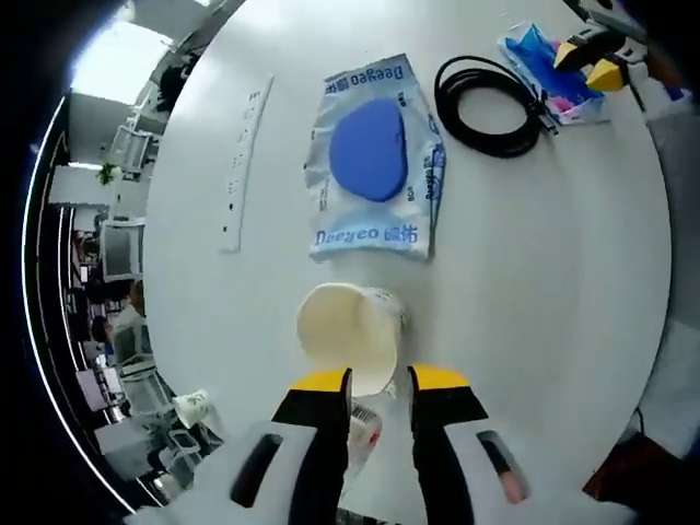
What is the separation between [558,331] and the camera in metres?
0.156

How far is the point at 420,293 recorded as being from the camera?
0.200 meters

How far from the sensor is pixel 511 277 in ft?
0.566

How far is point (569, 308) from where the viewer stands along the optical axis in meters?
0.152

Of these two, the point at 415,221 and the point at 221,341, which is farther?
the point at 221,341

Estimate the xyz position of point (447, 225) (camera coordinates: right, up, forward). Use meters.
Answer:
(0.065, 0.037, 0.189)

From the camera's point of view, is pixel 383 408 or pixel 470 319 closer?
pixel 470 319

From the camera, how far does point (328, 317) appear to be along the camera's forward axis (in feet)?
0.485

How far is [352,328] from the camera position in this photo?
14.5 cm

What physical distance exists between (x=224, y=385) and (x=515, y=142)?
1.744ft

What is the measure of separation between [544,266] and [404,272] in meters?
0.129

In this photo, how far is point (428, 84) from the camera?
7.19 inches

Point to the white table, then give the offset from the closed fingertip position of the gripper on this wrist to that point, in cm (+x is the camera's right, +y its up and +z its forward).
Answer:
(547, 273), offset (15.6, 4.7, 3.6)

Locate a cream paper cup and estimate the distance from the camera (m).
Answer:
(350,334), 0.146 m

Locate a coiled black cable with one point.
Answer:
(487, 104)

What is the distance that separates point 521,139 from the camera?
0.151 metres

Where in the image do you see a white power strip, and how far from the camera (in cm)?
[246, 159], 26.8 cm

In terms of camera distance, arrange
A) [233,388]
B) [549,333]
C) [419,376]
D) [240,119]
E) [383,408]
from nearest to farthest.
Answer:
[419,376] → [549,333] → [383,408] → [240,119] → [233,388]

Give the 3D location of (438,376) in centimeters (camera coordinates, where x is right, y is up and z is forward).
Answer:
(3.0, -4.8, 9.4)

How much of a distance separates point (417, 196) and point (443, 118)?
0.272 ft

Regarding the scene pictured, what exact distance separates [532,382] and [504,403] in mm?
34

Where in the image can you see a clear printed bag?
(377,159)
